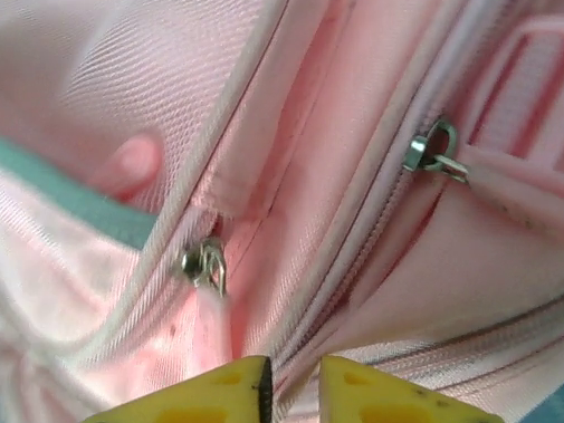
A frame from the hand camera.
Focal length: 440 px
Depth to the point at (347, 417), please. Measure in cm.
~6.5 cm

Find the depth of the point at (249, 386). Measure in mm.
~76 mm

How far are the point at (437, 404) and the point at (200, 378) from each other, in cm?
~4.1 cm

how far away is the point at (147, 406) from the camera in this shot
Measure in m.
~0.070 m

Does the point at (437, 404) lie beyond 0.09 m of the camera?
nope

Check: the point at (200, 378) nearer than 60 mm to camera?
nope

